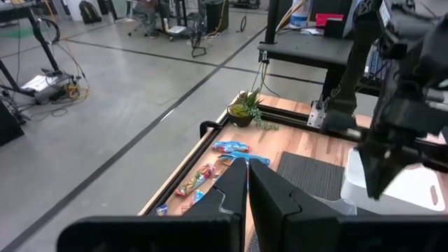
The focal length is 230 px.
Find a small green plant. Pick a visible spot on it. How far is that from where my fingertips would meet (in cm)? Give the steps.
Where the fingertips would meet: at (246, 167), depth ≈ 11.0 cm
Small green plant: at (239, 109), depth ≈ 80.8 cm
Forward = object depth − fingertip depth = 80.8 − 11.0 = 69.8 cm
Right of the fingertips ≈ 3.7 cm
Down from the fingertips ≈ -8.5 cm
Distance = √(forward² + right² + down²) = √(69.8² + 3.7² + (-8.5)²) = 70.4 cm
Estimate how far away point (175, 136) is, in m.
2.112
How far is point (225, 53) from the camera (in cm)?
368.9
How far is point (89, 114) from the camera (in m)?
2.450
